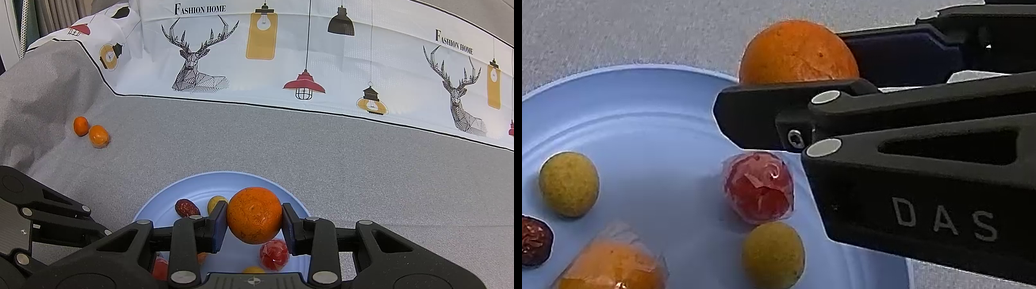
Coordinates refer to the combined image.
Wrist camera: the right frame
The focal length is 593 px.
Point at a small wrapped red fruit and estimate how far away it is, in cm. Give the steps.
Pixel: (758, 187)
Edges: (725, 196), (792, 179)
Size in pixels = sqrt((792 - 725)**2 + (196 - 179)**2) = 69 px
True size ~ 3.0 cm
Depth = focal length * true size / size in pixels = 593 * 3.0 / 69 = 25.8 cm
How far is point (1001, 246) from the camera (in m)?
0.087
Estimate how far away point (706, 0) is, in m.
0.360
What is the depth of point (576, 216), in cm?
25.0
